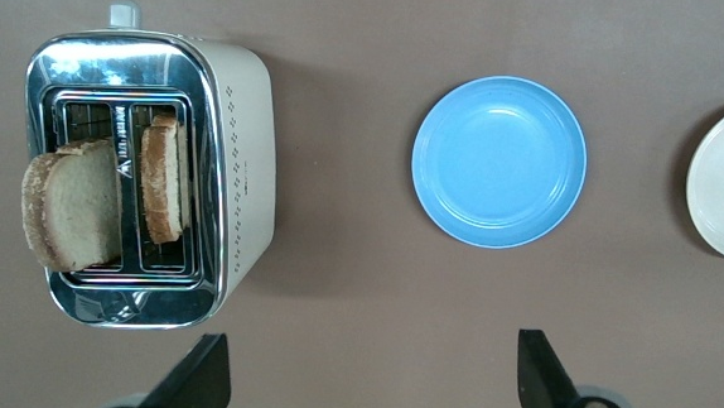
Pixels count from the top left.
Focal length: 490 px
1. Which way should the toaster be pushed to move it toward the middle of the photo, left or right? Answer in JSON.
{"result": "right"}
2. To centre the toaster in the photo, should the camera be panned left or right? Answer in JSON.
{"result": "left"}
